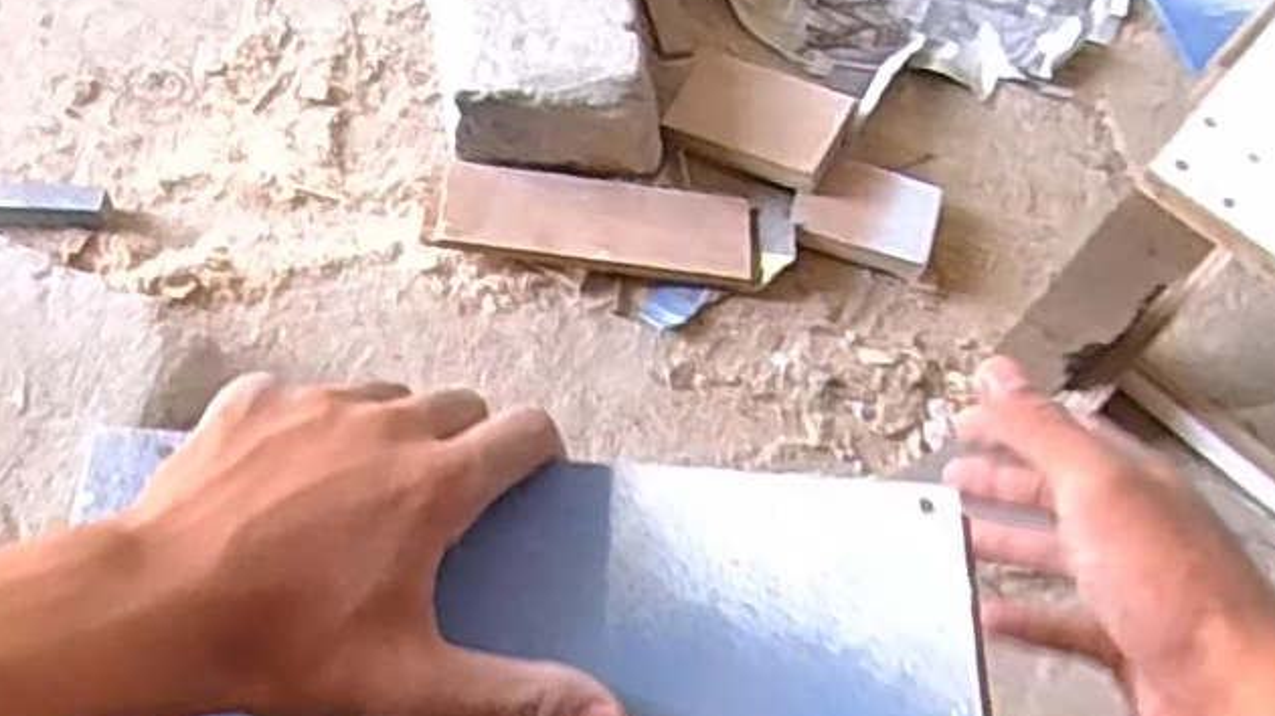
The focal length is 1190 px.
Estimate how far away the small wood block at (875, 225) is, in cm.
68.3
